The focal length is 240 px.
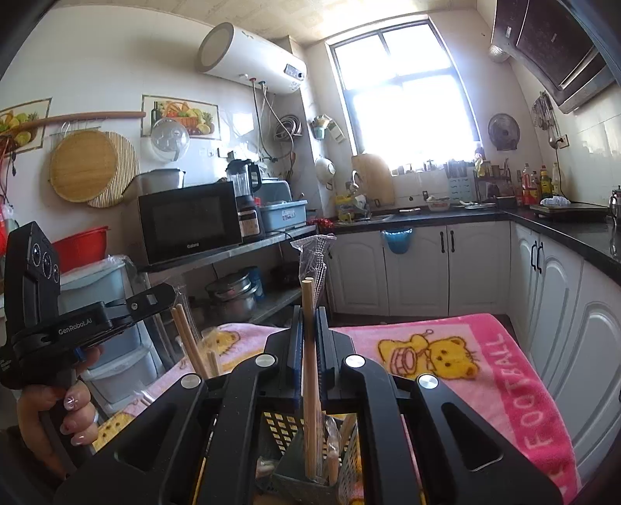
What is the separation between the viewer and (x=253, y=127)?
1.651m

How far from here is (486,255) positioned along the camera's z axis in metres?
1.099

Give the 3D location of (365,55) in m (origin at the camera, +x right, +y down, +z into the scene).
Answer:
(0.575, -1.994, 1.704)

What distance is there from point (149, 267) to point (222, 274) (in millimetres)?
667

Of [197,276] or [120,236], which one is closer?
[120,236]

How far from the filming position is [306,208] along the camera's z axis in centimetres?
188.6

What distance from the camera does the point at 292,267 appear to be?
1634mm

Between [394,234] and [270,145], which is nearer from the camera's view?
[394,234]

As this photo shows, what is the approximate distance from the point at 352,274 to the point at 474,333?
1.183 m

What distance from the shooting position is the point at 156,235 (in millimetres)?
734

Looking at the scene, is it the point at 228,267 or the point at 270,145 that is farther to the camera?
the point at 270,145

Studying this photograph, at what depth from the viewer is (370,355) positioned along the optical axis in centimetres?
46.3

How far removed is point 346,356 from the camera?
0.081 meters

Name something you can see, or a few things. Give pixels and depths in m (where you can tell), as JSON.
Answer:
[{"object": "perforated holder", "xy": [287, 431], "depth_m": 0.215}, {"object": "pink blanket", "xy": [485, 349], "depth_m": 0.358}, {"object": "wrapped chopsticks", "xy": [310, 349]}]

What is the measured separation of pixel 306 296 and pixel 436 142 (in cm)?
208.2

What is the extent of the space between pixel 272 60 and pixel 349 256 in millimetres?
1535

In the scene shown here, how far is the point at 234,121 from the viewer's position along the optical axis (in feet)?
4.923

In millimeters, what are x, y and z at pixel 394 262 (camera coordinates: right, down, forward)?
(535, 40, 1420)
